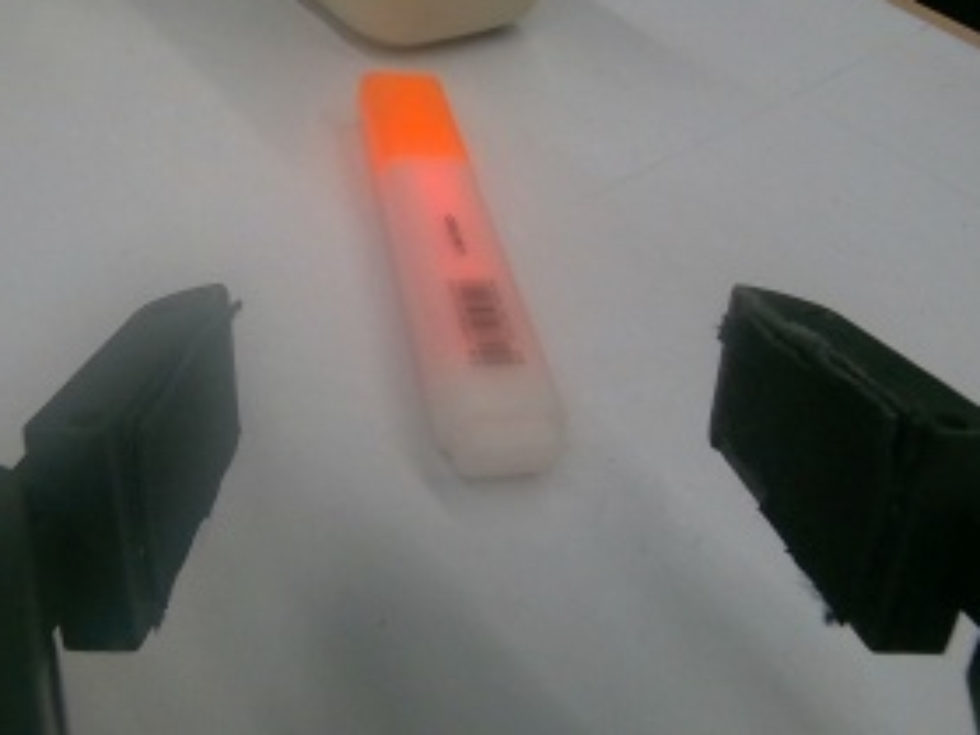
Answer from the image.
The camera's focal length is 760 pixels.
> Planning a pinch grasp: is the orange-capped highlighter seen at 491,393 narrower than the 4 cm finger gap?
Yes.
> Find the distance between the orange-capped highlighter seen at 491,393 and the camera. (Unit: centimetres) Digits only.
14.1
